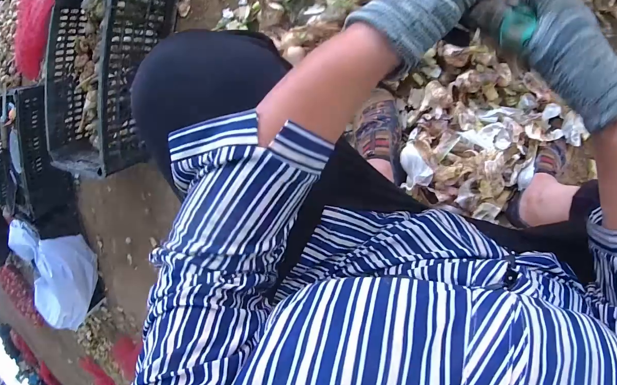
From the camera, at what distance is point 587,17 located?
119mm

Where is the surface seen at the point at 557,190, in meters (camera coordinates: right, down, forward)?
(0.387, -0.001, 0.384)

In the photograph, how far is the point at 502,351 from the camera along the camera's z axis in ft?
0.397

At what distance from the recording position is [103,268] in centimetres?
117.7

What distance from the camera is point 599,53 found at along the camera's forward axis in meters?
0.118

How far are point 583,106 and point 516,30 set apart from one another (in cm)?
6.8

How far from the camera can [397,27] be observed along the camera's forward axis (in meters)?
0.166

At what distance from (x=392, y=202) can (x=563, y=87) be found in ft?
0.693

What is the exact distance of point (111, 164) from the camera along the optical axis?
57.9 centimetres

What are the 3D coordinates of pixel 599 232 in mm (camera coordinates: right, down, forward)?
(237, 36, 176)

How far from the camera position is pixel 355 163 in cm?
33.1

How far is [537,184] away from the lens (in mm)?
434

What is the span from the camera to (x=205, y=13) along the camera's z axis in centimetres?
62.8

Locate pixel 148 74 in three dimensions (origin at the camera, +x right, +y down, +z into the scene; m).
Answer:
(-0.141, -0.097, 0.232)
